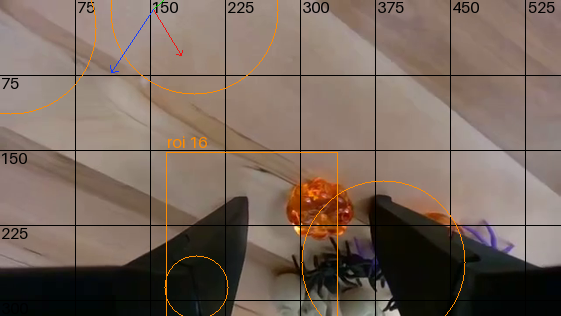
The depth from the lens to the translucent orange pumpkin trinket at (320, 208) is 3.9 in.
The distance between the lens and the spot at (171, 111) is 3.4 in.
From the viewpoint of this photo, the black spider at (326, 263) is 4.6 in away.
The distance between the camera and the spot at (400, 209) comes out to 3.5 in.
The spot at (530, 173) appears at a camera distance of 3.7 in.
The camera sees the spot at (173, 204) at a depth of 4.2 in.
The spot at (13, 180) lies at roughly 4.1 in from the camera.
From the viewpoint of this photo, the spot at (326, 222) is 3.9 in away.
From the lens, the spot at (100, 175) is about 4.0 in away.
